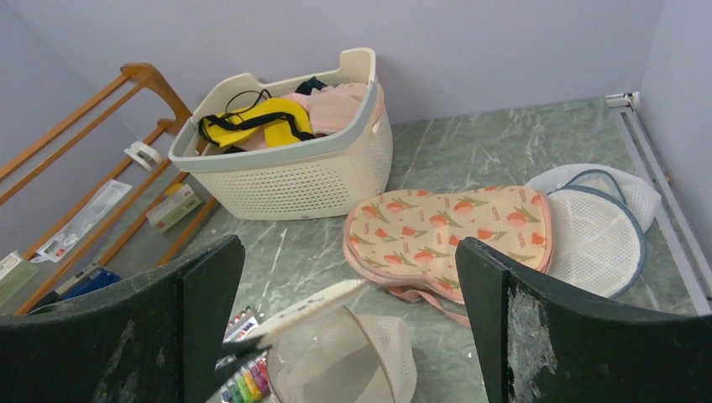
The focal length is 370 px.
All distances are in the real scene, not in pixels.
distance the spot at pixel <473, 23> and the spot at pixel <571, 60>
7.6 inches
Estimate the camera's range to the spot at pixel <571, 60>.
25.8 inches
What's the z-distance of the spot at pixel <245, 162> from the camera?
22.9 inches
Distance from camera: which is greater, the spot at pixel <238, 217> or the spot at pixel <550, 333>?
the spot at pixel <238, 217>
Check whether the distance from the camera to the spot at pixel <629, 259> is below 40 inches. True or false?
true
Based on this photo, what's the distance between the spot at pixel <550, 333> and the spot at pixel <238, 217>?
29.5 inches
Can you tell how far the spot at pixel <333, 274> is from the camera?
24.1 inches
